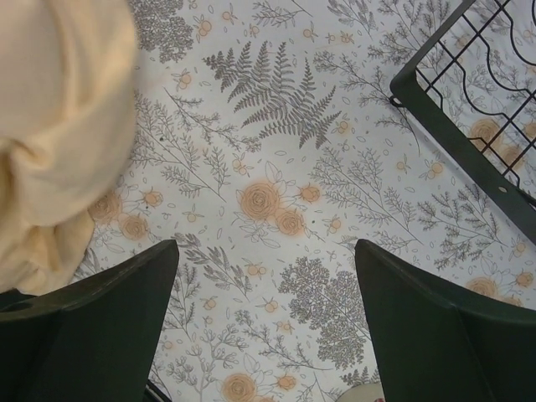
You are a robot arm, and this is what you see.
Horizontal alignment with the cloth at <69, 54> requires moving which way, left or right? Left, judging by the image.
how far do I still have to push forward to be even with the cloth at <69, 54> Looks like 16.8cm.
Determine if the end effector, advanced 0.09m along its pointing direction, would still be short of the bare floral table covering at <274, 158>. yes
